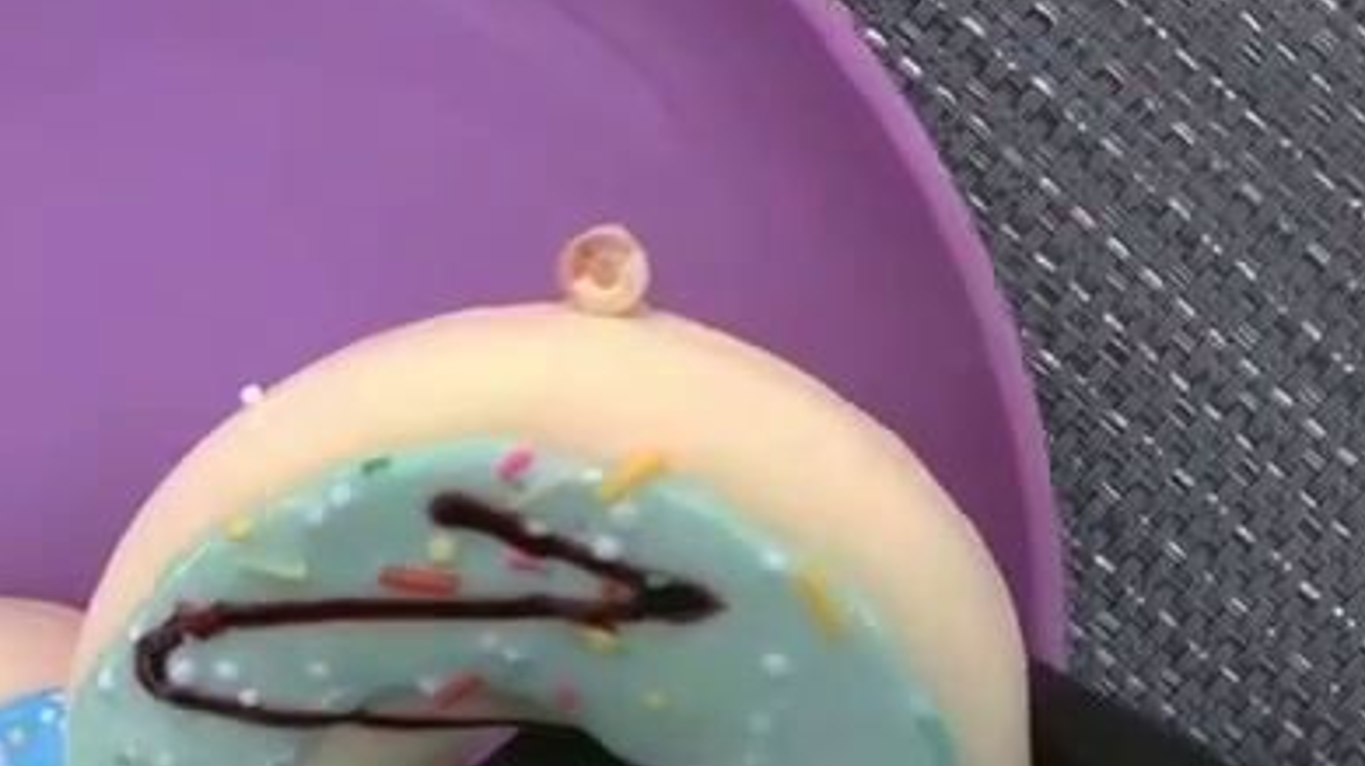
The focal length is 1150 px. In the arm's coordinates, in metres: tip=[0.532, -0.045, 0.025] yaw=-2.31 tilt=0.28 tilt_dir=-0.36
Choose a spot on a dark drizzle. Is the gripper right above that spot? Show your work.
Dark drizzle: at (656, 599)
Going straight down, the gripper lands at: (828, 712)
Error right in the picture ≈ -0.011 m
Error up in the picture ≈ 0.016 m
Picture right, in the arm's axes = (cos(yaw), sin(yaw)) = (cos(-2.31), sin(-2.31)) = (-0.674, -0.739)
Picture up, in the arm's axes = (-sin(yaw), cos(yaw)) = (0.739, -0.674)
Move = error right × picture right + error up × picture up = -0.011 × (-0.674, -0.739) + 0.016 × (0.739, -0.674) = (0.019, -0.003) m
Target = tip + move = (0.532, -0.045) + (0.019, -0.003) = (0.551, -0.048) m
Length of the move = √(0.019² + (-0.003)²) = 0.019 m
Lined up (within 0.02 m)? 0.019 < 0.02, so yes
